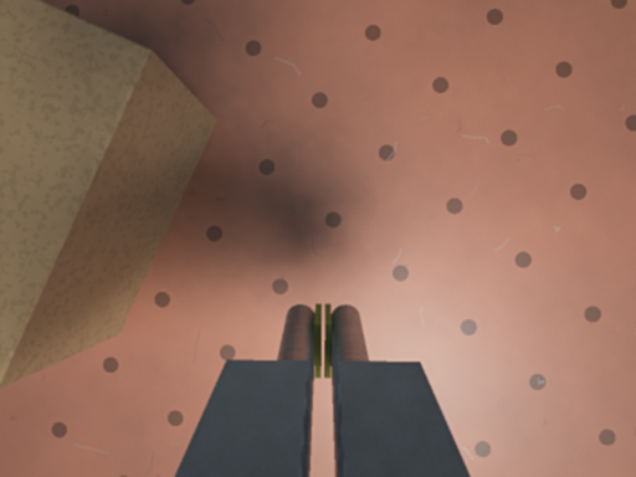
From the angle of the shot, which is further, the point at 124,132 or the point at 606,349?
the point at 606,349

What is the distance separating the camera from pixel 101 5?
18.3cm

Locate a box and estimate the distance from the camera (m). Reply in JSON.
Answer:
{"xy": [82, 179], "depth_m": 0.113}

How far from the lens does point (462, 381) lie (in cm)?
17.7

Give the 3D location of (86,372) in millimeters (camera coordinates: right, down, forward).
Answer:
(-121, 70, 183)

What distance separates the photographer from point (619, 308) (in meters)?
0.175

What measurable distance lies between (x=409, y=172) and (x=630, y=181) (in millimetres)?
110

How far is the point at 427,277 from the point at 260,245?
8.7 cm

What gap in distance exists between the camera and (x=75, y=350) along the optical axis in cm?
14.9

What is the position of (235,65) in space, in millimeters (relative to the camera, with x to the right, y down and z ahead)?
(-43, -90, 181)

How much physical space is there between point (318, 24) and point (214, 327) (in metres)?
0.165

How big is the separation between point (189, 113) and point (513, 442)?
222 millimetres

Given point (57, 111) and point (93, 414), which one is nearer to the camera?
point (57, 111)

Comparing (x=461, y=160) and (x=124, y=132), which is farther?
(x=461, y=160)

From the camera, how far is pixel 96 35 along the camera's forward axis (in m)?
0.113

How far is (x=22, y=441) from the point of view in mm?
184

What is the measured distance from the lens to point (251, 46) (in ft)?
0.594

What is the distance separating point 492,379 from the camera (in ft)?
0.581
